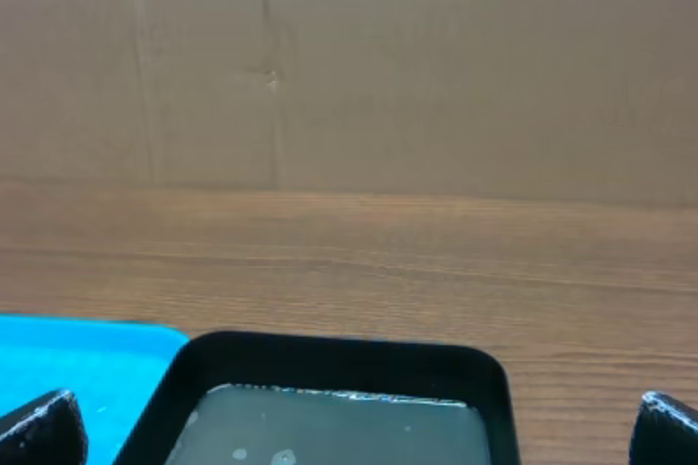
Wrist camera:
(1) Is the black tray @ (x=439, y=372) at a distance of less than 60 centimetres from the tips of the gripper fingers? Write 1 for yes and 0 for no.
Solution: 1
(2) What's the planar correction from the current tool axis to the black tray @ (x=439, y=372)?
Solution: right 4.9 centimetres, down 15.6 centimetres
